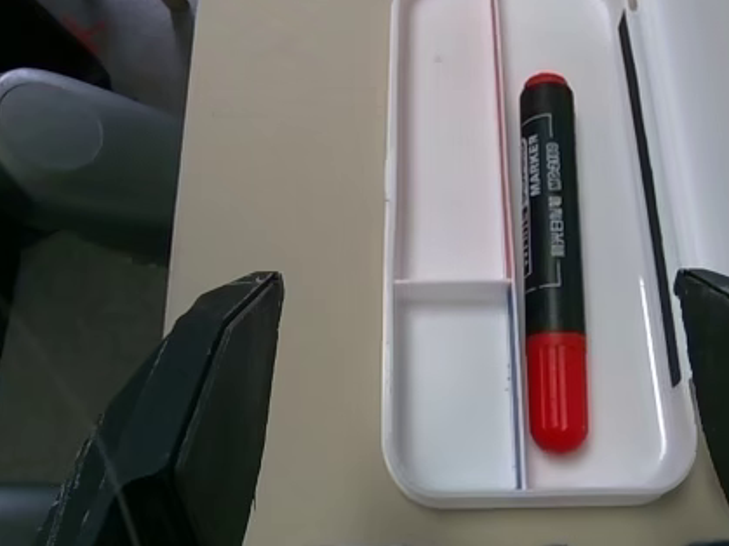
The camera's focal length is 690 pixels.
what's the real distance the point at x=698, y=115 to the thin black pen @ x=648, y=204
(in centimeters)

3.2 centimetres.

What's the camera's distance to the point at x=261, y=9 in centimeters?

26.3 centimetres.

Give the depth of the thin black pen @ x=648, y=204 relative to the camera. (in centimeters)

21.3 centimetres.

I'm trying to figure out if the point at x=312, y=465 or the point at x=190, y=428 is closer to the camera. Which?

The point at x=190, y=428.

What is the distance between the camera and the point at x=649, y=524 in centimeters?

18.6 centimetres.

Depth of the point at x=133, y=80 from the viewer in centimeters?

116.1 centimetres.

